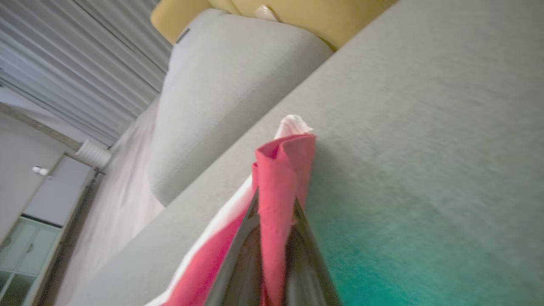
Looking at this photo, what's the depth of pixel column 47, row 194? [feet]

about 6.3 feet

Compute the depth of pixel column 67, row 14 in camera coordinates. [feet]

about 7.9 feet

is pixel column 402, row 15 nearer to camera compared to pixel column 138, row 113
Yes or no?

yes

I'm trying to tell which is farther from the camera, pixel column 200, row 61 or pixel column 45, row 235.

pixel column 45, row 235

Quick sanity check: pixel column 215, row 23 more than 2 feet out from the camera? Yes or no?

yes

